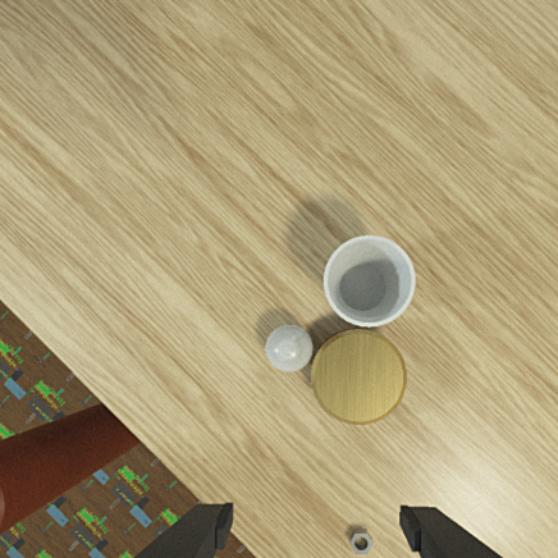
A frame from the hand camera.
Need depth of the can from the camera.
[A] 1878 mm
[B] 861 mm
[C] 395 mm
[D] 4096 mm
C
Need depth of the ball from the camera.
[A] 1578 mm
[B] 390 mm
[C] 194 mm
[D] 784 mm
B
Need depth of the nut from the camera.
[A] 110 mm
[B] 425 mm
[C] 216 mm
[D] 56 mm
B
Need depth of the cup from the camera.
[A] 64 mm
[B] 425 mm
[C] 121 mm
[D] 226 mm
B
Need depth of the spot at [494, 337] from the camera.
[A] 235 mm
[B] 761 mm
[C] 131 mm
[D] 423 mm
D
in the cam frame, jaws up or down toward the cup
[A] up
[B] down
A
Which direction, left or right, aligns the end effector with the nut?
[A] right
[B] left
A
